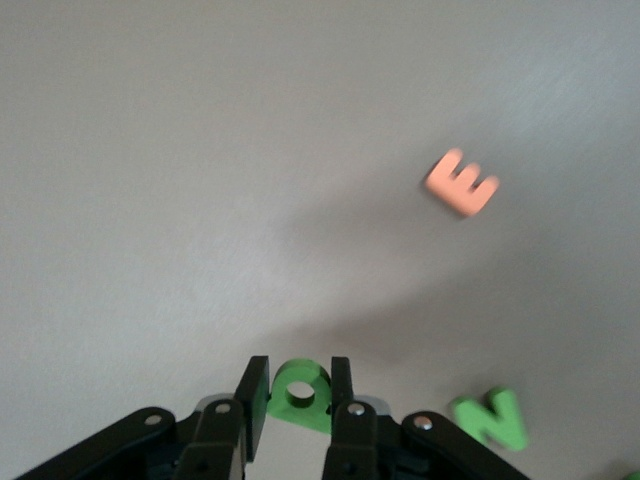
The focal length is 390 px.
Does the spot at (553, 221) fall at a range of less than 30 cm from the camera? Return a boolean.
True
distance camera the spot at (555, 364)
In centimeters, please. Use a full sentence.
The depth of the spot at (555, 364) is 20 cm.
Straight-line distance, the spot at (191, 214) to the spot at (432, 151)? In centimeters, please. Use a full sentence.
Measured point to point, the spot at (191, 214) and the spot at (432, 151) are 14 cm apart.
